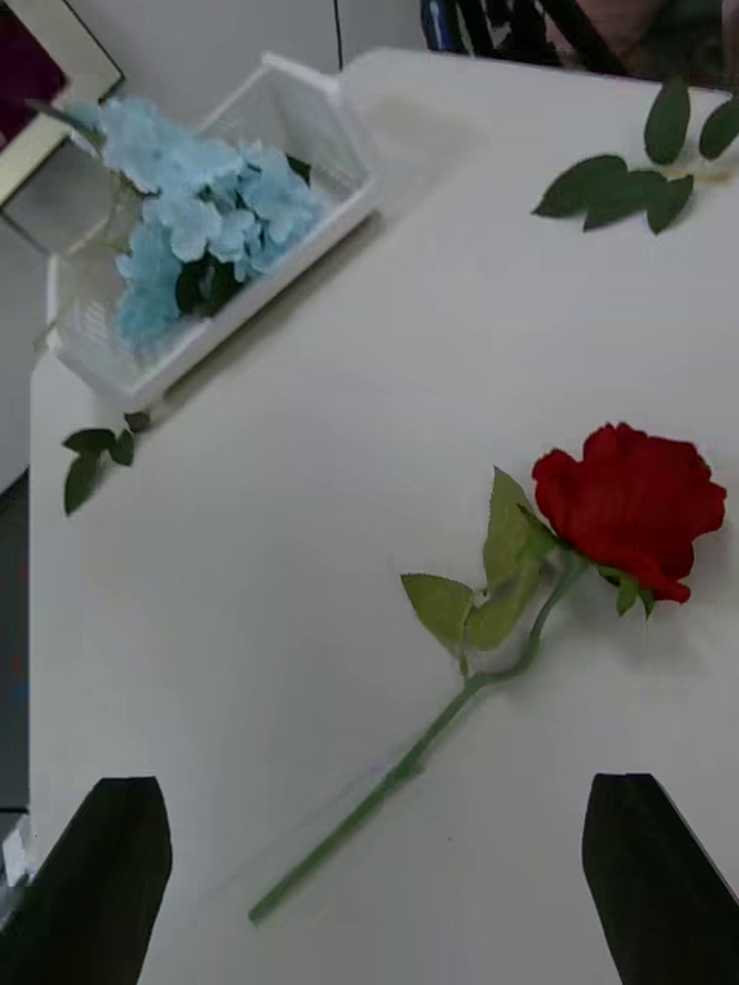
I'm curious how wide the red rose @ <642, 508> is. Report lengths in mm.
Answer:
Something like 78mm.
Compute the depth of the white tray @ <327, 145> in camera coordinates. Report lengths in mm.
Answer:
It's roughly 652mm from the lens.
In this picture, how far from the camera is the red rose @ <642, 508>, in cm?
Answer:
25.2cm or so.
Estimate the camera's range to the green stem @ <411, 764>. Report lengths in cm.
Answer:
I'd say 30.5cm.
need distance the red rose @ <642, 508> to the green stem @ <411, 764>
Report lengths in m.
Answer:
approx 0.168m
